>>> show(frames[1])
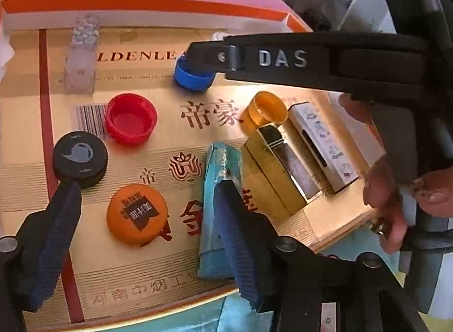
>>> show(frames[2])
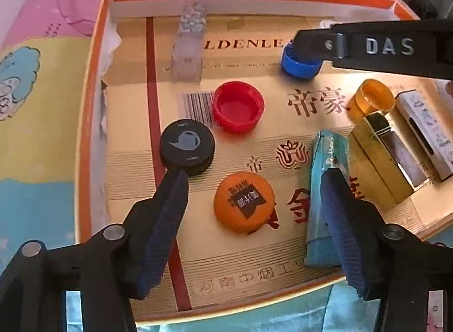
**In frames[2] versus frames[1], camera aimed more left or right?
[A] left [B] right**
[A]

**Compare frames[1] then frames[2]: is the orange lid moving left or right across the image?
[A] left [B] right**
[B]

